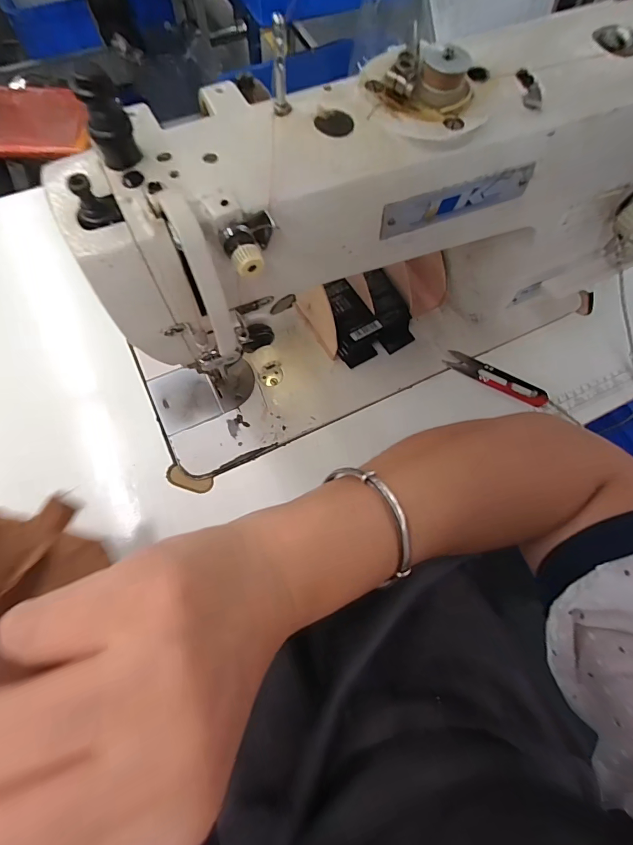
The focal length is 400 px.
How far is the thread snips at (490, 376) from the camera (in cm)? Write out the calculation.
Edge pixels: (450, 357), (549, 403)
Actual size ~ 11.4 cm
Apparent size = sqrt((549 - 450)**2 + (403 - 357)**2) = 109 px
Depth = focal length * actual size / apparent size = 400 * 11.4 / 109 = 41.8 cm
